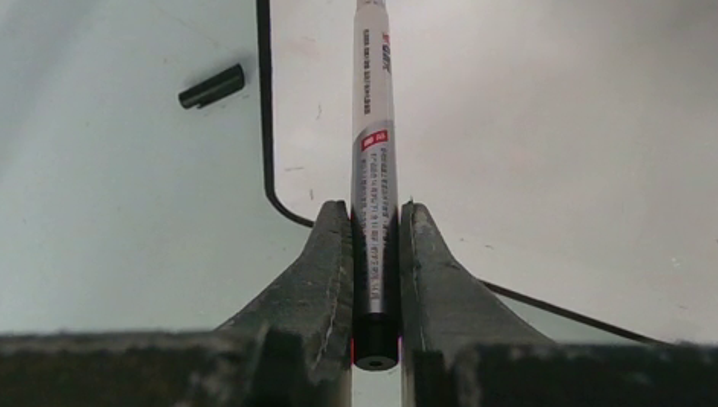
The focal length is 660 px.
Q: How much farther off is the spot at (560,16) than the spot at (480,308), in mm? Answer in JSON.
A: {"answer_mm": 130}
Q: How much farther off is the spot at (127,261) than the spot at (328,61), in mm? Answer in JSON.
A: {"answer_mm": 130}
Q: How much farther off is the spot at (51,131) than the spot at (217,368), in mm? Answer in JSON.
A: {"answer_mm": 385}
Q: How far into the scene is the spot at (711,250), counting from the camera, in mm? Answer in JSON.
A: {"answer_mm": 264}
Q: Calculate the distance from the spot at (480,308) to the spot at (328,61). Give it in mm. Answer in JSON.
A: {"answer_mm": 205}
